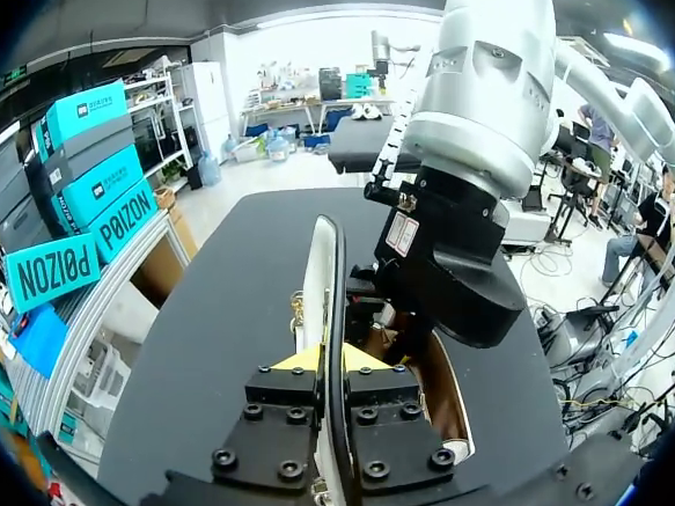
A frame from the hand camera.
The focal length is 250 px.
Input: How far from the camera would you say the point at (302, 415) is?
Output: About 66 mm.
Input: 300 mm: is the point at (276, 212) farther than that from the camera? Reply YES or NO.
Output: YES
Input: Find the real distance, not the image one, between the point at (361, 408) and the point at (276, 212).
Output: They're about 619 mm apart.
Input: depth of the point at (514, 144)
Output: It's about 106 mm away.
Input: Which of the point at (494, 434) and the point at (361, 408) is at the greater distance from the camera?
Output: Farther: the point at (494, 434)
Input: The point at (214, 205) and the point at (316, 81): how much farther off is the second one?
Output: 1467 mm.
